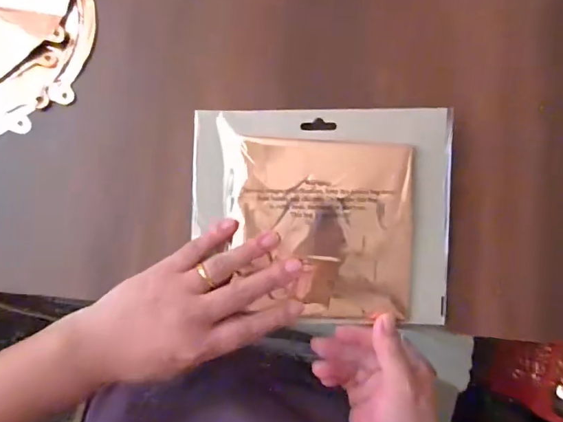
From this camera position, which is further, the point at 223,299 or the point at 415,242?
the point at 415,242

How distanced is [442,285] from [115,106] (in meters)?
0.287

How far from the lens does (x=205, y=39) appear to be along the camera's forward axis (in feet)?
1.198

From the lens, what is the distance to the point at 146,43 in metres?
0.358

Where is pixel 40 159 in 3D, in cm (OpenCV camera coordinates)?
(-18.5, -4.0, 34.7)

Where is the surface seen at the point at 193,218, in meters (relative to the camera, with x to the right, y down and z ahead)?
(-0.068, 0.006, 0.347)

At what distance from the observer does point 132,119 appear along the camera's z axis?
35.3cm

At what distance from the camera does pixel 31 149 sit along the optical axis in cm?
34.6

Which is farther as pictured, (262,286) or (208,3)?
(208,3)

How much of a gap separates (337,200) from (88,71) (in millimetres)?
219

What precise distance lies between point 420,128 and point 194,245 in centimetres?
18.9

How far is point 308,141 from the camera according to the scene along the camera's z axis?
349 mm

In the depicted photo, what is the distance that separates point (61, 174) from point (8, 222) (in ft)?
0.172

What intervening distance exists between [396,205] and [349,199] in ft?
0.118

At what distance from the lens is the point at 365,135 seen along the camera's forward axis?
34.5 centimetres

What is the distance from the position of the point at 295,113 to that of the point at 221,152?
0.065m

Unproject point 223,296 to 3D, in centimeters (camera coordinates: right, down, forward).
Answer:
(-4.0, 5.9, 31.0)

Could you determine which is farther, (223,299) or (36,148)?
(36,148)

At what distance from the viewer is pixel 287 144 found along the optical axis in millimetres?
348

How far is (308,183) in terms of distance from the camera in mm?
339

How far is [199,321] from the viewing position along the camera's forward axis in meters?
0.302
